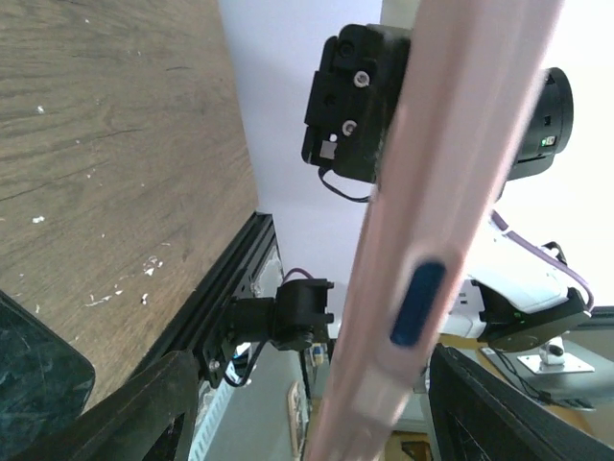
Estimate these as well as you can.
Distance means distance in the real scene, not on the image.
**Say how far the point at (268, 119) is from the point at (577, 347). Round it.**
84 cm

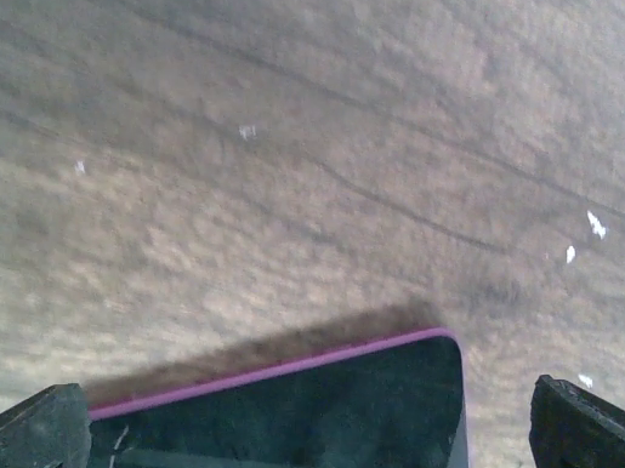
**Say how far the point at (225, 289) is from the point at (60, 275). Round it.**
5 cm

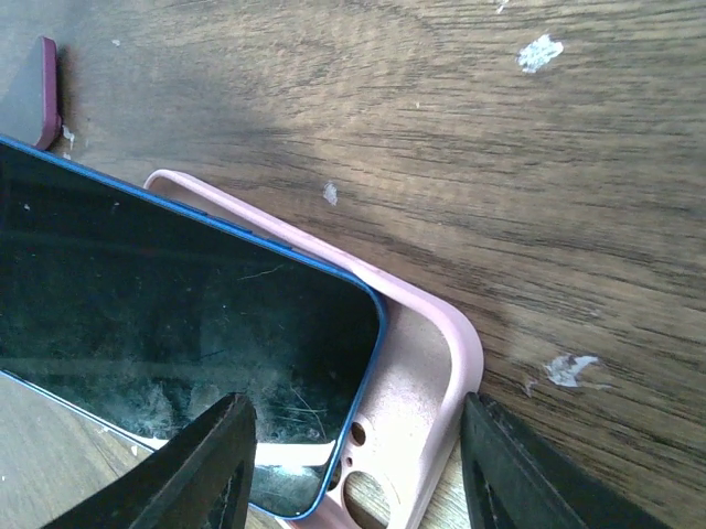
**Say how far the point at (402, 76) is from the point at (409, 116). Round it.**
1 cm

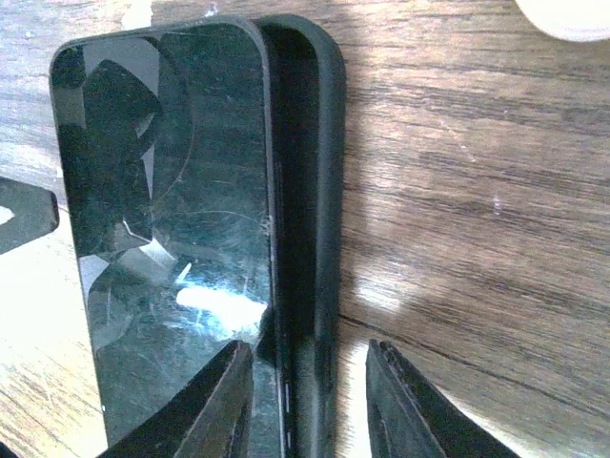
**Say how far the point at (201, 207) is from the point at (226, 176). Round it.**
1 cm

